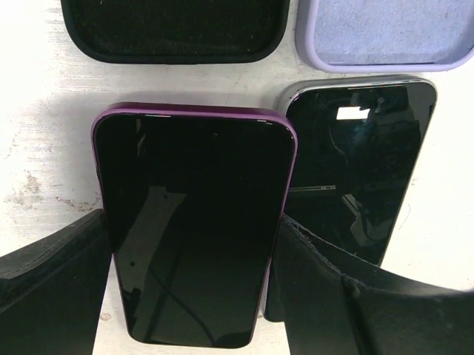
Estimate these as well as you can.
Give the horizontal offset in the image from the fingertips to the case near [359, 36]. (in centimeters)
6.7 centimetres right or so.
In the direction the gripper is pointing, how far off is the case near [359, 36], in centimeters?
The case near [359, 36]: 4.4 centimetres.
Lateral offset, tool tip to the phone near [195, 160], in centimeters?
Something like 0.3 centimetres right.
